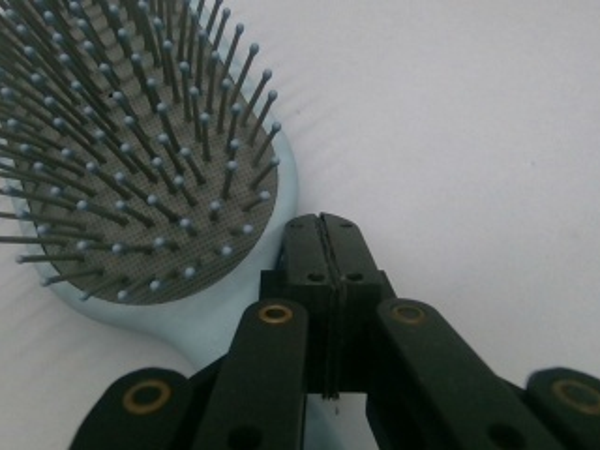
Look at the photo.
Point to the light-blue paddle hairbrush.

(111, 160)

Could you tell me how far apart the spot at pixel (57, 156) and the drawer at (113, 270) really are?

I can't see the drawer here.

What's the as-the-crow-flies distance from the spot at pixel (182, 231) to the spot at pixel (87, 379)?

About 2.2 inches apart.

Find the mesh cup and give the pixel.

I don't see the mesh cup anywhere in the frame.

